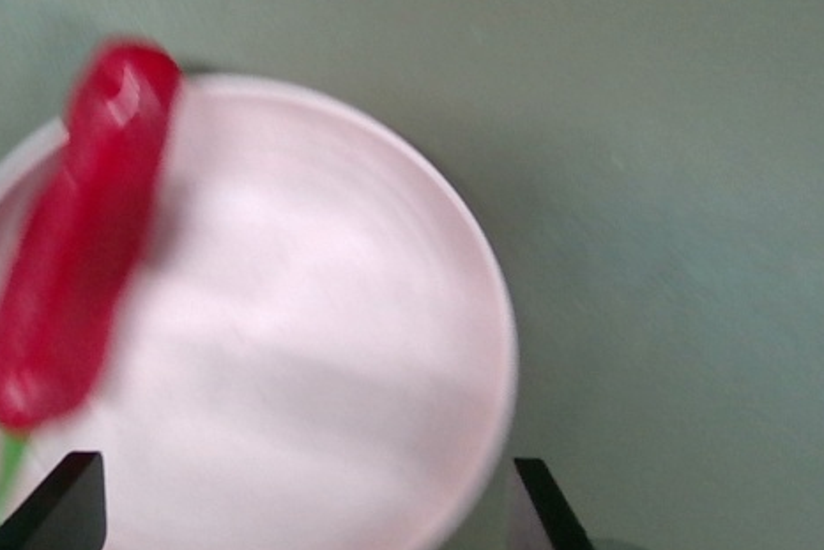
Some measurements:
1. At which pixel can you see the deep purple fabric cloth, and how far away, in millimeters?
No deep purple fabric cloth in view, so I can't say.
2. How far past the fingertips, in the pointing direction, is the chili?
Moving straight along its axis, the tool tip reaches the level of the chili after 44 mm.
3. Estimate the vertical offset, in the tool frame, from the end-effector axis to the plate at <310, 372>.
The up/down offset of the plate at <310, 372> from the tool axis, in the tool frame, is 4 mm up.
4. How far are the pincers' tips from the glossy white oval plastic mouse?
I can't answer that: there isn't a glossy white oval plastic mouse in the photo.
